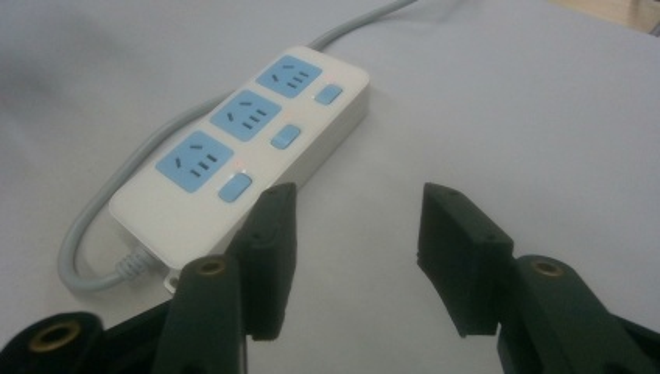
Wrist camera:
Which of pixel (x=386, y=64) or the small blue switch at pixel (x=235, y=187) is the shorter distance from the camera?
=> the small blue switch at pixel (x=235, y=187)
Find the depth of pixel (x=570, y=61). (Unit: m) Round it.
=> 0.26 meters
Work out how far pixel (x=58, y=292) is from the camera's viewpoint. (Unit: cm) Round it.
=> 19 centimeters
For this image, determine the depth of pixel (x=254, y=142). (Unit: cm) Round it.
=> 20 centimeters
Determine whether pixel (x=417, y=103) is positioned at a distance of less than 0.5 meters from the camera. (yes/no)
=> yes
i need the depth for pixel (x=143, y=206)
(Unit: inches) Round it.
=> 7 inches
